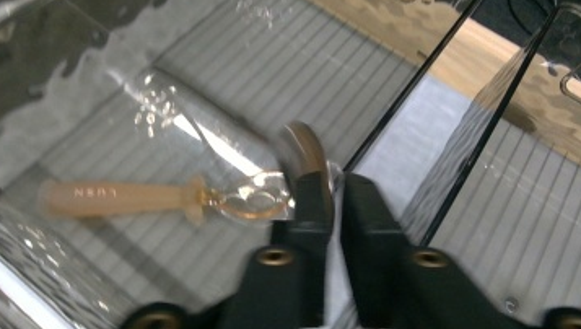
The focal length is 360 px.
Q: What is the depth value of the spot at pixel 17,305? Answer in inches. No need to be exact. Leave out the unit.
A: 7
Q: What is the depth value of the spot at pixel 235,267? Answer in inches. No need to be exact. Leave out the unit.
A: 7
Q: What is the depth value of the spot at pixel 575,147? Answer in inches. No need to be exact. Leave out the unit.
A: 9
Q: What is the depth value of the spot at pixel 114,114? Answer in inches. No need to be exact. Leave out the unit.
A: 9
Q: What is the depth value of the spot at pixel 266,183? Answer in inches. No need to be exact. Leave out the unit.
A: 8
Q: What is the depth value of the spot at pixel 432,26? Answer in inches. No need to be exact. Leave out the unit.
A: 9
